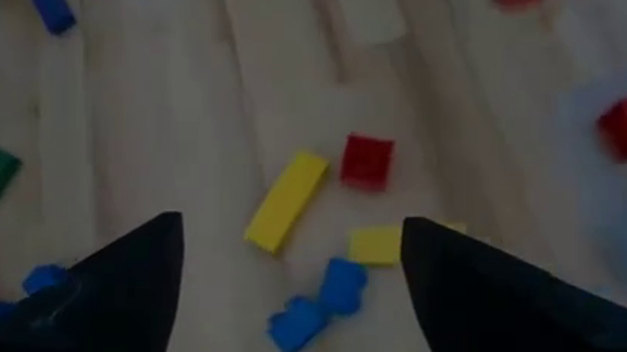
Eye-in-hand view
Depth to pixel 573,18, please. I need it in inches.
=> It's 15 inches away.
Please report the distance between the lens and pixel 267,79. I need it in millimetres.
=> Maybe 390 millimetres.
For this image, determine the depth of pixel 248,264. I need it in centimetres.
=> Estimated at 35 centimetres.
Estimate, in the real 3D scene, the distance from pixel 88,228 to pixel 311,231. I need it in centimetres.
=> approx 18 centimetres
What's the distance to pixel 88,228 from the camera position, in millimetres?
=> About 371 millimetres from the camera.
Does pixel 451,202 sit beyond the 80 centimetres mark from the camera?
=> no
